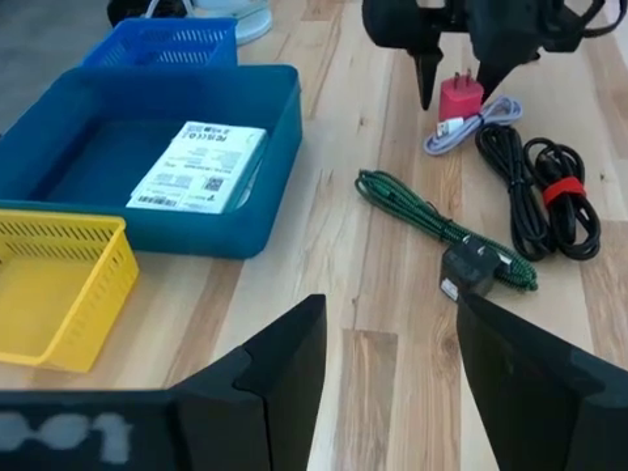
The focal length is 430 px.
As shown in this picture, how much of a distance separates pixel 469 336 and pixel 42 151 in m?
0.464

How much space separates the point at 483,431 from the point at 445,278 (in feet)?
0.334

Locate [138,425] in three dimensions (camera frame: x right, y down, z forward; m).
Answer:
(-0.015, 0.016, 0.037)

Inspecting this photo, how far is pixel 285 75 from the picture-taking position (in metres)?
0.404

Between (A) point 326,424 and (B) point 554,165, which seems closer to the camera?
(A) point 326,424

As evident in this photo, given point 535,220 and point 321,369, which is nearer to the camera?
point 321,369

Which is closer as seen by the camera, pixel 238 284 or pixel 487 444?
pixel 487 444

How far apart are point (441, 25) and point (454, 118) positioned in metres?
0.081

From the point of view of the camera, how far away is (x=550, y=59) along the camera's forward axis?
18.06 inches

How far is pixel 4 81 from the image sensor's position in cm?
233.7

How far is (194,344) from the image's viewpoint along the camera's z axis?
320mm

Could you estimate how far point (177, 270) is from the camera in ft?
1.195

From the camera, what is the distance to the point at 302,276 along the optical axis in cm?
34.0

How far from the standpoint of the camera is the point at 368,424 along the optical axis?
0.868ft

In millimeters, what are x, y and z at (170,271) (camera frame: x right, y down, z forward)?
(-118, 30, 365)

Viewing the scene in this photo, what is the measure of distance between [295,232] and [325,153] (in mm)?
99

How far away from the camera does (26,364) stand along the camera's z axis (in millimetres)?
277
